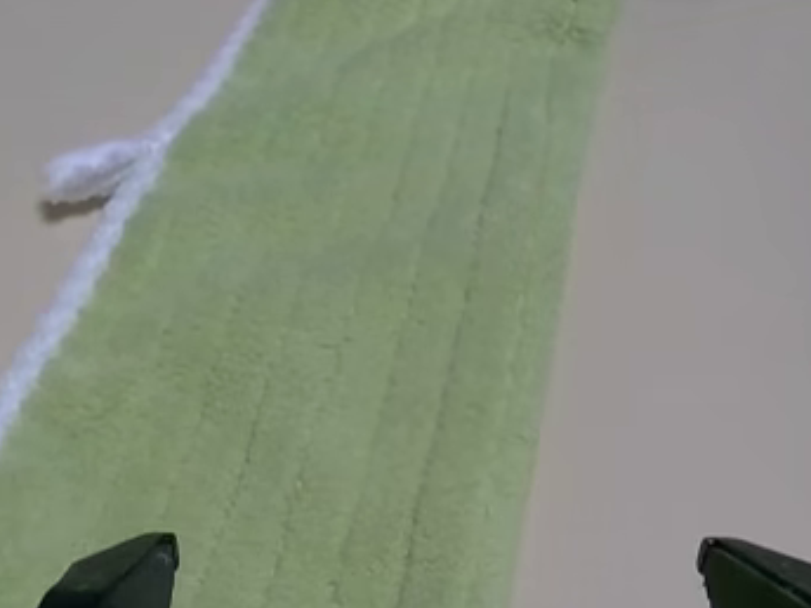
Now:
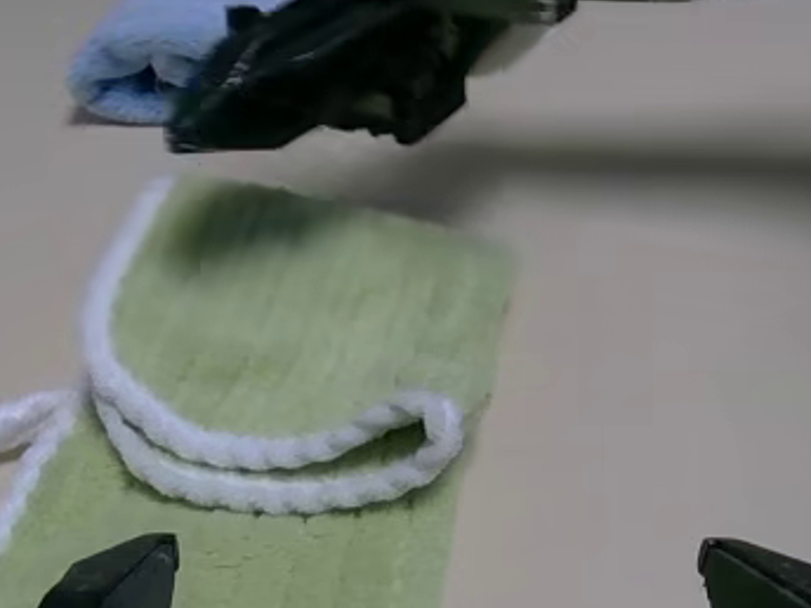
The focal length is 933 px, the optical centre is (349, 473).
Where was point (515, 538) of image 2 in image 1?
[620, 341]
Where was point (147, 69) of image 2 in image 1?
out of view
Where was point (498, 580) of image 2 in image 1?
[601, 383]
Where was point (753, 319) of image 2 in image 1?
out of view
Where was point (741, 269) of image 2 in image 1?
out of view
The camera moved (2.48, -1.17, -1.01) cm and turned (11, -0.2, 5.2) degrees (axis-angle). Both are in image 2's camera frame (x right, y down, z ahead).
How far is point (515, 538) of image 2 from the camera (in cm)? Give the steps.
Same point in image 1: (620, 341)
Lens distortion: small
Corrected for the turn = (620, 341) rotated by (-11, 0.2, -5.2) degrees = (616, 497)
Shift in x = 616 − 515 = 101 px
Pixels from centre = 616 − 349 = 267 px
Depth = (focal length × move right − pixels from centre × move ahead) / shift = (933 × 2.48 − 267 × (-1.01)) / 101 = (2313.84 − (-269.67)) / 101 = 2583.51 / 101 = 25.6 cm
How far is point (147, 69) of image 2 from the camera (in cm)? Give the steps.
Same point in image 1: out of view, so can't triangulate
Depth ≈ 47.4 cm
